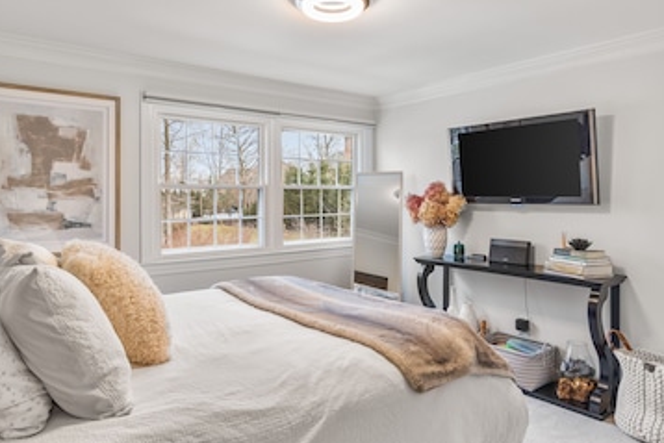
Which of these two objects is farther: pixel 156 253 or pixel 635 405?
pixel 156 253

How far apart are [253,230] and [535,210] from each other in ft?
7.74

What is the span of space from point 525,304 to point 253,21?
2.91 m

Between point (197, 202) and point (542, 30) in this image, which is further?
point (197, 202)

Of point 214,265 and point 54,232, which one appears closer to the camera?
point 54,232

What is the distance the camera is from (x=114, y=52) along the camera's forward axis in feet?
11.0

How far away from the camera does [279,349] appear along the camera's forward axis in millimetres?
1963

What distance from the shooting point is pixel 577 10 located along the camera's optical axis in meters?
2.68

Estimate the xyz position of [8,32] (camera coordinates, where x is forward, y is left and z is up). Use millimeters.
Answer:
(2900, 2050, 1202)

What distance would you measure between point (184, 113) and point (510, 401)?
121 inches

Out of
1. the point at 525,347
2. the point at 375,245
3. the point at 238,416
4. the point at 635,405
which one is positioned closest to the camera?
the point at 238,416

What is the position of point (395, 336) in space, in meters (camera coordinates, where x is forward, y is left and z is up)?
(2.08, -0.26, -0.47)

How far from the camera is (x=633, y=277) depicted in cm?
331

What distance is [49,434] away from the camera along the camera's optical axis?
4.22ft

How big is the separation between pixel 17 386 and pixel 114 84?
2720mm

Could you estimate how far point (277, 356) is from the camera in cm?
189

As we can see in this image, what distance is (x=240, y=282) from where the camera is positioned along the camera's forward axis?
3.11 m

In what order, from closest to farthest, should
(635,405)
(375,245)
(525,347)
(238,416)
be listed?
(238,416) < (635,405) < (525,347) < (375,245)

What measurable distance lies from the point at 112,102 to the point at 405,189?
277 cm

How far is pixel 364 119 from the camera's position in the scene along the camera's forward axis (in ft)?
16.5

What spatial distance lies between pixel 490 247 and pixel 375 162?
168 cm

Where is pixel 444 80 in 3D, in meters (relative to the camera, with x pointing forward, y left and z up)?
(4.29, -1.00, 1.28)

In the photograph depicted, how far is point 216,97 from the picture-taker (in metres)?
3.99
